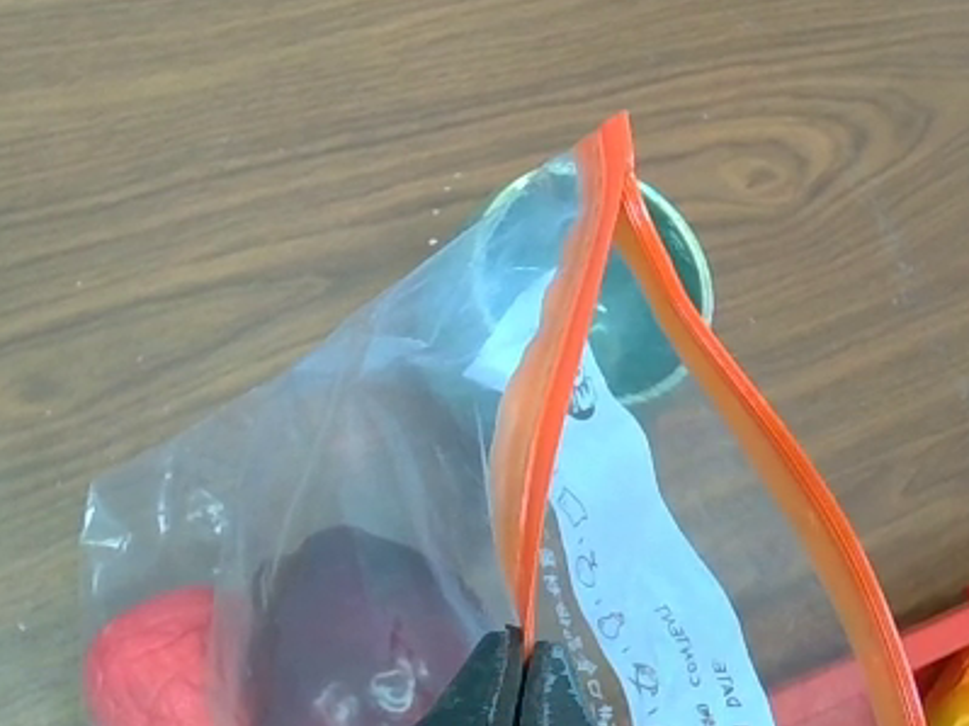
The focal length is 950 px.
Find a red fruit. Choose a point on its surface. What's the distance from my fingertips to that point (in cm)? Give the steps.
Where the fingertips would meet: at (526, 657), depth ≈ 14.8 cm
Red fruit: at (161, 712), depth ≈ 28.8 cm
Ahead = object depth - fingertip depth = 28.8 - 14.8 = 14.0 cm
Right of the fingertips ≈ -12.0 cm
Down from the fingertips ≈ 4.1 cm
Straight-line distance = √(ahead² + right² + down²) = √(14.0² + (-12.0)² + 4.1²) = 18.9 cm
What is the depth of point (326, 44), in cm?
40.8
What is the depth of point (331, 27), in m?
0.410
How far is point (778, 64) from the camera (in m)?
0.495
